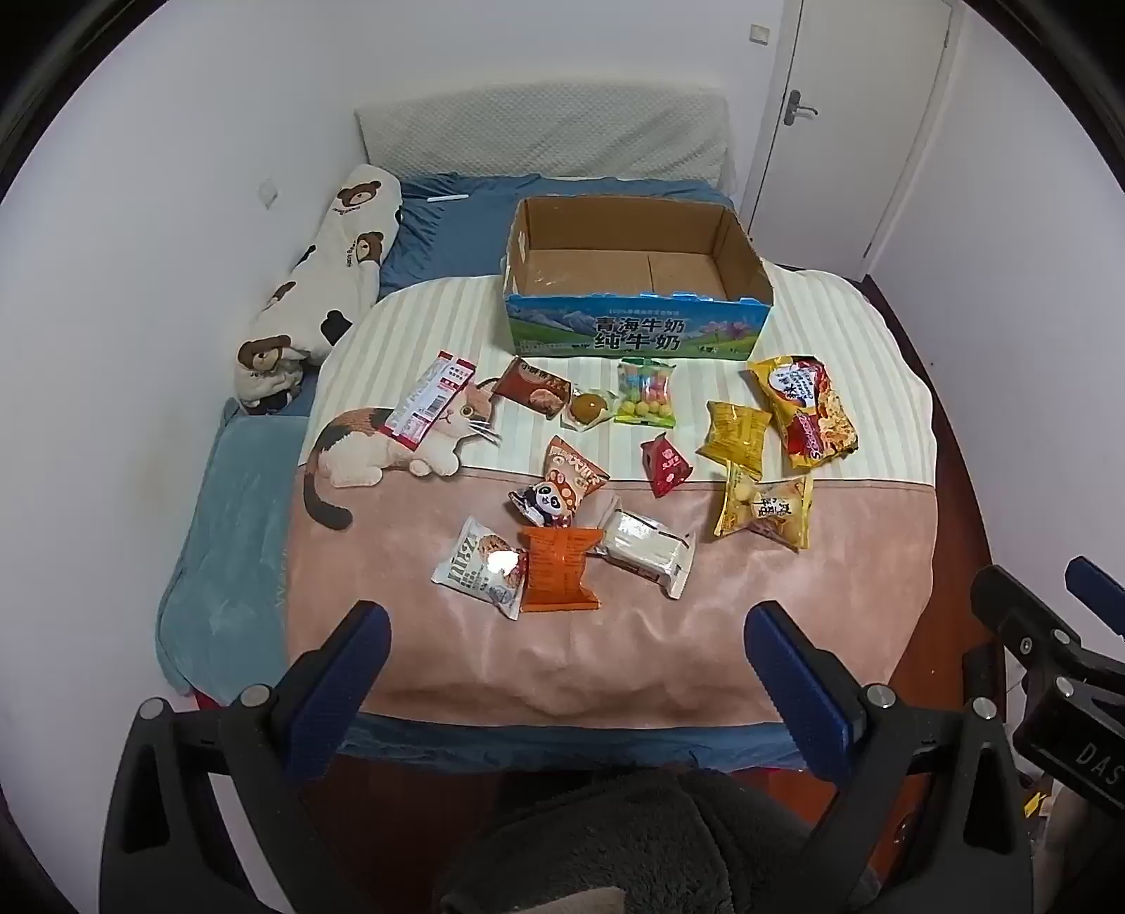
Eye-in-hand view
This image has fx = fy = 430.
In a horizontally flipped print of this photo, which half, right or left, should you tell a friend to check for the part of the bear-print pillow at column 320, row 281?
right
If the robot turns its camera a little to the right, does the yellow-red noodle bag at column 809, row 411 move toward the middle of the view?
yes
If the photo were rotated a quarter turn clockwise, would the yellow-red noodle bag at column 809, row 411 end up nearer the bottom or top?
bottom
